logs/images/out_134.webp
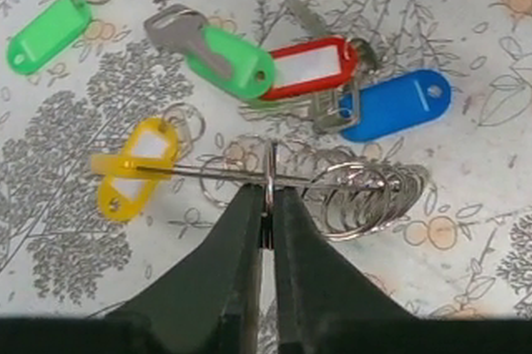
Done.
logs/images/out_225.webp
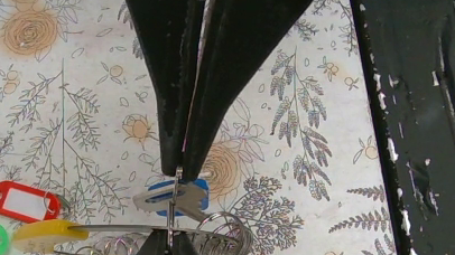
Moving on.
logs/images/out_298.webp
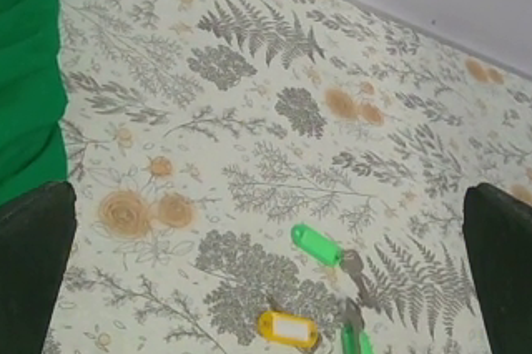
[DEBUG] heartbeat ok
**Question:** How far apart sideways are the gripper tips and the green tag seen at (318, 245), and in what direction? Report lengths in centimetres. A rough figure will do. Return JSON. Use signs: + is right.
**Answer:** {"right_cm": 3}

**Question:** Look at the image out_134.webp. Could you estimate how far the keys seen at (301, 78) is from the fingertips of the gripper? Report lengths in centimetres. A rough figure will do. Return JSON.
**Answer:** {"result_cm": 13}

